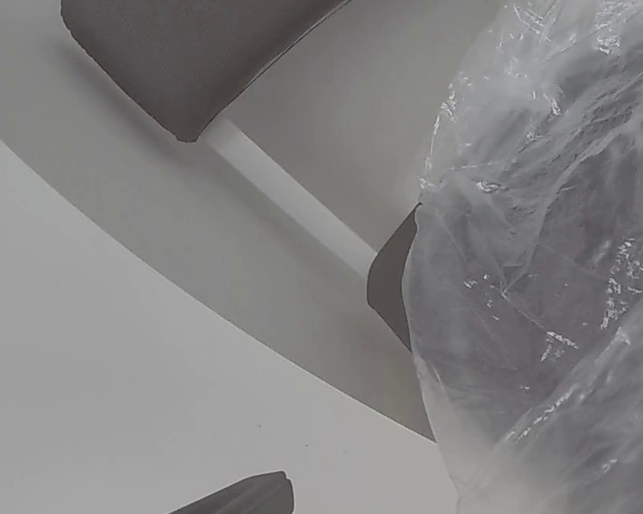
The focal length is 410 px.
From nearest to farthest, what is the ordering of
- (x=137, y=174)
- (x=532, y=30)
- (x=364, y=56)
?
1. (x=532, y=30)
2. (x=137, y=174)
3. (x=364, y=56)

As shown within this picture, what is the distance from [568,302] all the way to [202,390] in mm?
220

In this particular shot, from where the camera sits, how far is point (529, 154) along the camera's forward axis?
0.639 feet

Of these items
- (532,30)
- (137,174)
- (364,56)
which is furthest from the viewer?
(364,56)

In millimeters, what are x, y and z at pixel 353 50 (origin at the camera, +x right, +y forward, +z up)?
(23, 418, 221)

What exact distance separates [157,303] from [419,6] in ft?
1.259

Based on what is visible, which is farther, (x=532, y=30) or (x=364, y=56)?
(x=364, y=56)

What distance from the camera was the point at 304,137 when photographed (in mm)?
455

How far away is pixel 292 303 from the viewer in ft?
0.977

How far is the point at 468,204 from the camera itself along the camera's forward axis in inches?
7.68

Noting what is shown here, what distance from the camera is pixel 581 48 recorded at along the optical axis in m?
0.197

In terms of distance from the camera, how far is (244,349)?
0.798ft

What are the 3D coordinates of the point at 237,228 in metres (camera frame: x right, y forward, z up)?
(-0.064, 0.321, 0.022)

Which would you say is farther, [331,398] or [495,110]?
[331,398]

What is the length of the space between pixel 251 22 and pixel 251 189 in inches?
5.07

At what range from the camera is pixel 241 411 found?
26.4 centimetres

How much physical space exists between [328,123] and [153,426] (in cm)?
33.7

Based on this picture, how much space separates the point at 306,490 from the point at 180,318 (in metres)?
0.176

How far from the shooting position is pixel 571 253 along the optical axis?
4.89 inches

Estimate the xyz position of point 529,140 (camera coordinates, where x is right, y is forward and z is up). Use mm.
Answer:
(112, 202, 68)

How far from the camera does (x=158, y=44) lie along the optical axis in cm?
28.6

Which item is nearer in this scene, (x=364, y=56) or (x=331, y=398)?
(x=331, y=398)
